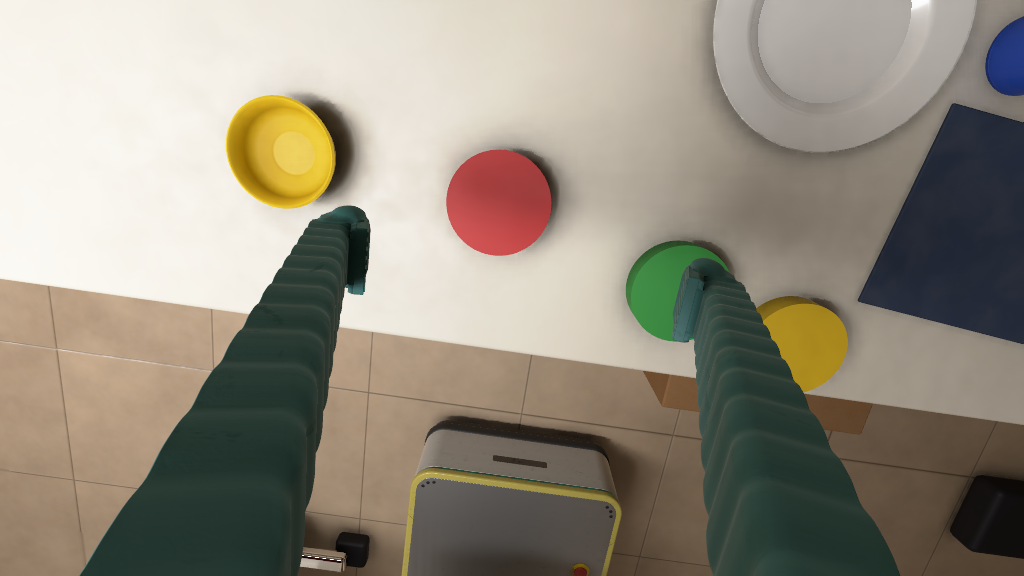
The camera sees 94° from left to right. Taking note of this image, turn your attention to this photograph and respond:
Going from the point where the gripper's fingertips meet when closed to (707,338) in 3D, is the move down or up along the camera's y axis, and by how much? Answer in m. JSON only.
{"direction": "down", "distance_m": 0.033}

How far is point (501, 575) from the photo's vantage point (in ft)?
3.991

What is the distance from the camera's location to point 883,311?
19.85 inches

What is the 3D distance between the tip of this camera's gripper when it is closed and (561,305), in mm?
215

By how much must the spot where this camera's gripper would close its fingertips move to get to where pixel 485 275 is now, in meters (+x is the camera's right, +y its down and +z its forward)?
(-0.035, -0.001, 0.200)

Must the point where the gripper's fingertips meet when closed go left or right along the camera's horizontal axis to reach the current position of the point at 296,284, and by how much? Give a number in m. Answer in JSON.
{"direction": "left", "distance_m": 0.081}

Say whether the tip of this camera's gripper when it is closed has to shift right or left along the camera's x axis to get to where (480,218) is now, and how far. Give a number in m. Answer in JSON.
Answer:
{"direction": "left", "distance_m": 0.038}

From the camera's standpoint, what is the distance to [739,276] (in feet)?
1.631

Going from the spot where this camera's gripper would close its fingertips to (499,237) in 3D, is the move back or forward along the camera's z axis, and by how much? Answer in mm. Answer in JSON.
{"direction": "forward", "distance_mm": 162}

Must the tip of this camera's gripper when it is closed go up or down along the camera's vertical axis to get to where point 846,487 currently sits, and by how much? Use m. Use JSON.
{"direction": "down", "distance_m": 0.052}

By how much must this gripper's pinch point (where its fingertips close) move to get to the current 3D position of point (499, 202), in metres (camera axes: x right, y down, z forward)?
(-0.019, -0.069, 0.153)

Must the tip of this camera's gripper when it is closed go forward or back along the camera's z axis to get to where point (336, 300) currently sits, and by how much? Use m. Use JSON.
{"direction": "back", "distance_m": 0.127}

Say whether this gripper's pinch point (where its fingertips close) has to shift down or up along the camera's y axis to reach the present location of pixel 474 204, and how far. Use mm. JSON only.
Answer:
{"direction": "up", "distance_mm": 67}

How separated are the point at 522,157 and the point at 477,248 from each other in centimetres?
9.6

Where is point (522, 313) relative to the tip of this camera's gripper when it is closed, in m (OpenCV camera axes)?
(0.004, 0.039, 0.211)

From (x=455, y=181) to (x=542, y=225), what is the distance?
92 mm

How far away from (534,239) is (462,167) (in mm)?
96

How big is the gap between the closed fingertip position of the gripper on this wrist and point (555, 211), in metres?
0.195

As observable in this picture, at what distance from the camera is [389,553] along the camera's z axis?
1556mm

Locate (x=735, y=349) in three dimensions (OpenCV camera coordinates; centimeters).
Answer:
(7.6, 2.1, 16.3)
